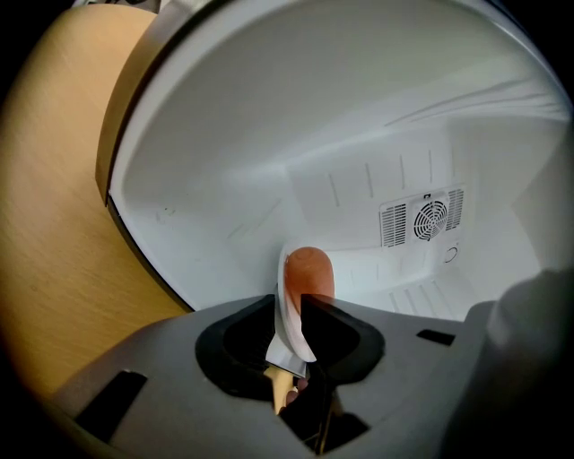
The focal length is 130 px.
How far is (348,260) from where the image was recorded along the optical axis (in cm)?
26.7

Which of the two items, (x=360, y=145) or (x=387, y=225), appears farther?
(x=387, y=225)

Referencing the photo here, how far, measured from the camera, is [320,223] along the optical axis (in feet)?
0.77

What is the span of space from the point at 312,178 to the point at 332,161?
0.04m

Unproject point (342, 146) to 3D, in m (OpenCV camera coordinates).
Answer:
(0.077, -0.118, 0.169)

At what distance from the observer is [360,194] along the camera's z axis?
0.651ft

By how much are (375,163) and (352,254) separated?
6.80 inches

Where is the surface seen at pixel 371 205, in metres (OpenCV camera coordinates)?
(0.140, -0.039, 0.204)

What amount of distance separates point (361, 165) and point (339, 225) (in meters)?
0.11

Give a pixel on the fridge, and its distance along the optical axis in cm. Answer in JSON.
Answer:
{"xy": [359, 161], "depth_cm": 17.5}

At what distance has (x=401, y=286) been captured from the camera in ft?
0.86

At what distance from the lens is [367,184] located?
18.9 cm

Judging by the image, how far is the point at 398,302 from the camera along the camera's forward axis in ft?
0.78

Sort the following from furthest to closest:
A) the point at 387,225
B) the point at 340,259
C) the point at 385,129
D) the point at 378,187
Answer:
the point at 340,259 → the point at 387,225 → the point at 378,187 → the point at 385,129

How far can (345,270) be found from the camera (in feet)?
0.92

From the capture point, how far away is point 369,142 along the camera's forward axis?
0.16 meters

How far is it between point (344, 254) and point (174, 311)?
0.27 m

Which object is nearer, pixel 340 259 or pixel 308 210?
pixel 308 210
